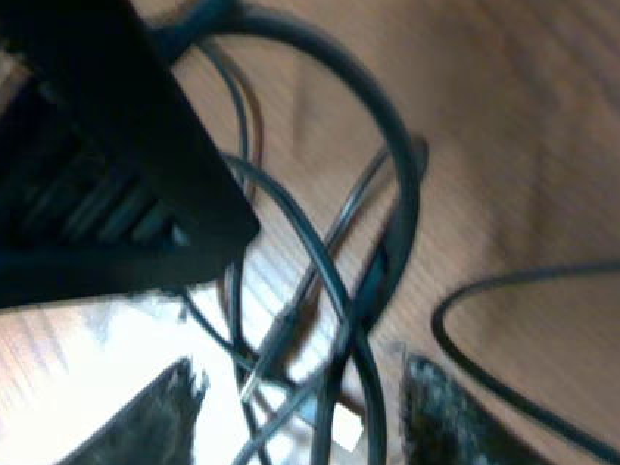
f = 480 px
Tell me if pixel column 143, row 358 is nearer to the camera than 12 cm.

no

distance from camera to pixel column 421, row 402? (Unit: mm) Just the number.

81

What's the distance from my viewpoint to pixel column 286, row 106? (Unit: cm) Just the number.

23.7

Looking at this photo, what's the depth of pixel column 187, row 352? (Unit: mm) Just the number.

232

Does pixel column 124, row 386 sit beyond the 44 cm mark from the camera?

no

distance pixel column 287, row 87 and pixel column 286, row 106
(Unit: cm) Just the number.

1.0

